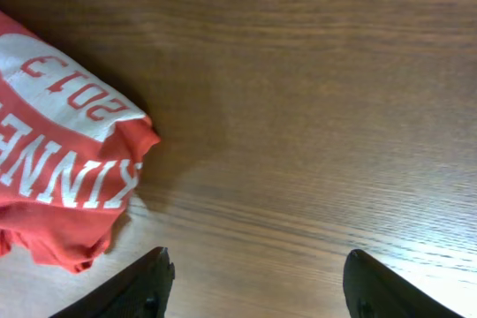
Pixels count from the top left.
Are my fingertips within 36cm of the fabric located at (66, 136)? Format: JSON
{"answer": true}
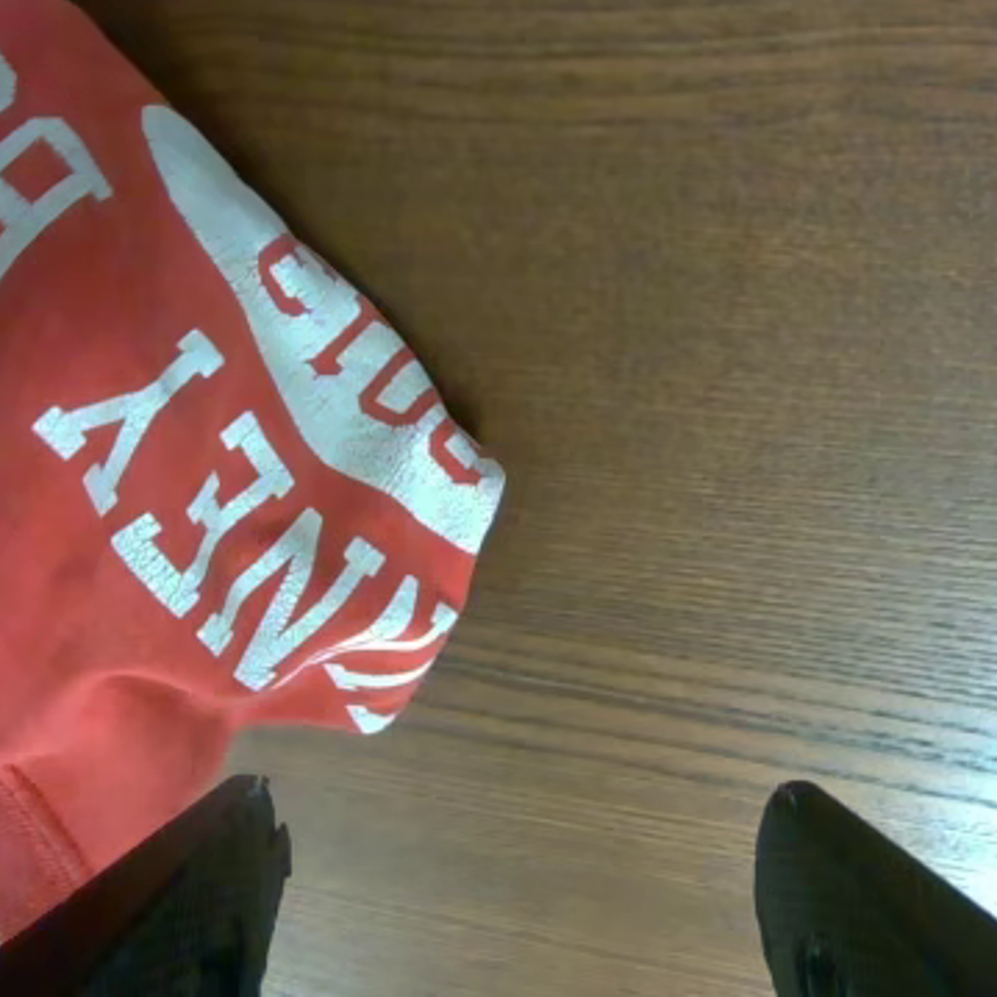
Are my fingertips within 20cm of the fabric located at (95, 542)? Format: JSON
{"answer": true}
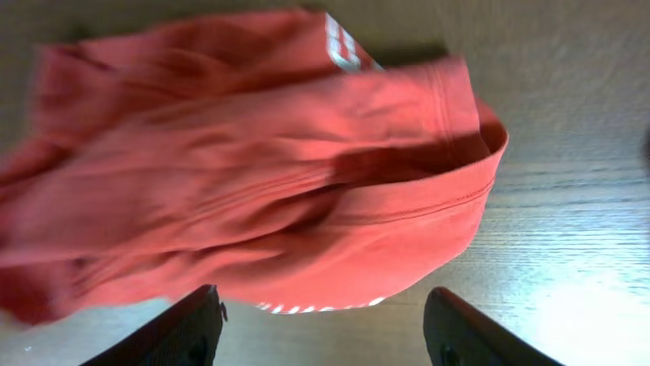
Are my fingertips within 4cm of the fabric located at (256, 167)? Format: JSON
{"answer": false}
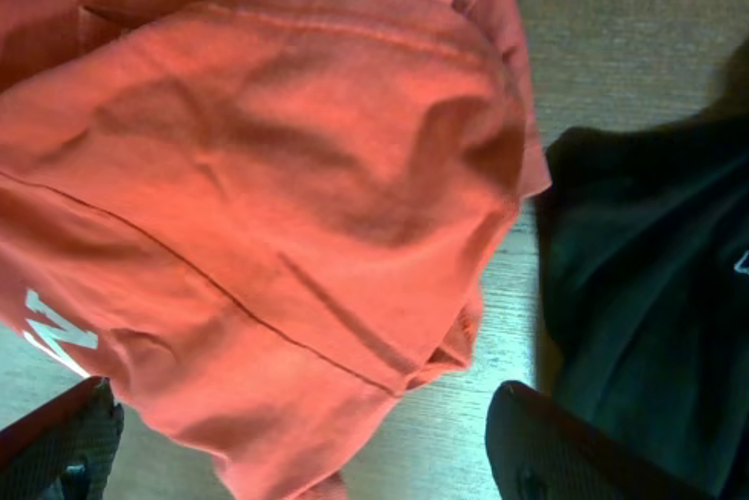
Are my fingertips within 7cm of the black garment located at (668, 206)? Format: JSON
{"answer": false}
